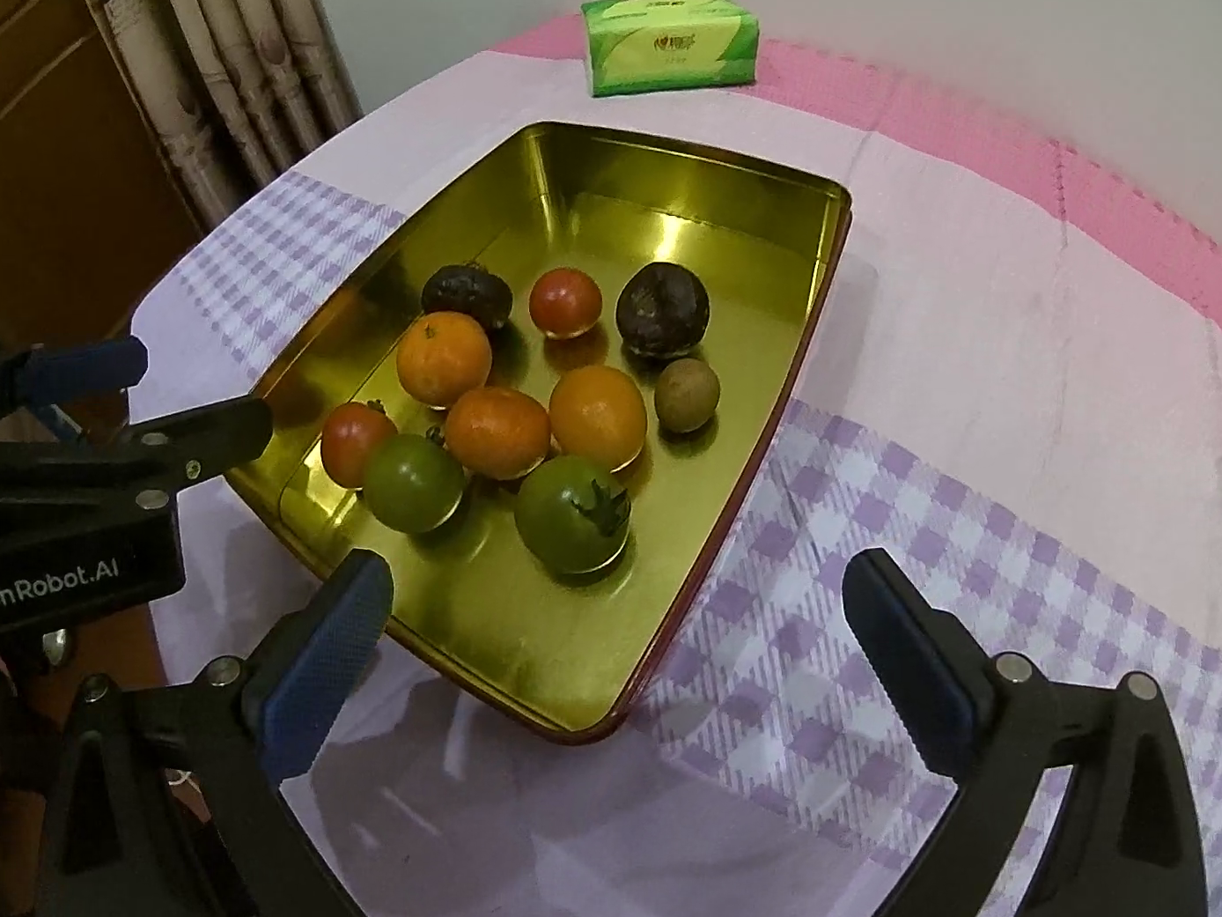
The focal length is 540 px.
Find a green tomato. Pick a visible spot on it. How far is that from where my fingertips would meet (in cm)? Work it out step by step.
Where the fingertips would meet: pixel (623, 545), depth ≈ 12.9 cm
Green tomato: pixel (571, 513), depth ≈ 15.9 cm
Ahead = object depth - fingertip depth = 15.9 - 12.9 = 3.0 cm
Right of the fingertips ≈ -1.5 cm
Down from the fingertips ≈ -0.1 cm
Total distance = √(ahead² + right² + down²) = √(3.0² + (-1.5)² + (-0.1)²) = 3.4 cm
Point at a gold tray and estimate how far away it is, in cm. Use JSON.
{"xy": [702, 159], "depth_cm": 24.1}
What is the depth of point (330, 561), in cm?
18.6
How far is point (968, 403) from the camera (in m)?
0.201
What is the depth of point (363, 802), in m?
0.132
